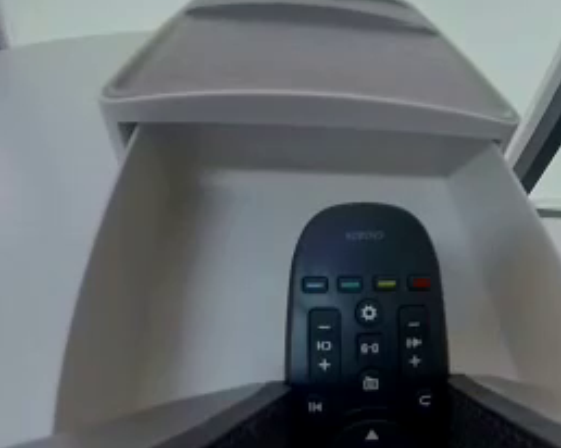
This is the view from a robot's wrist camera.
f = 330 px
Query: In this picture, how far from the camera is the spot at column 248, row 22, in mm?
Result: 205
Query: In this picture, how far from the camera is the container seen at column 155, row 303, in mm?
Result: 150
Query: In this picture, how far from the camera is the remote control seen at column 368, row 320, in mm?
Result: 92
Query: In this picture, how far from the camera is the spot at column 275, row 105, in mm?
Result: 127
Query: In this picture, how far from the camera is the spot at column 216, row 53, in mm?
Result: 166
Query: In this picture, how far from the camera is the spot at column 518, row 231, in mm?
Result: 124
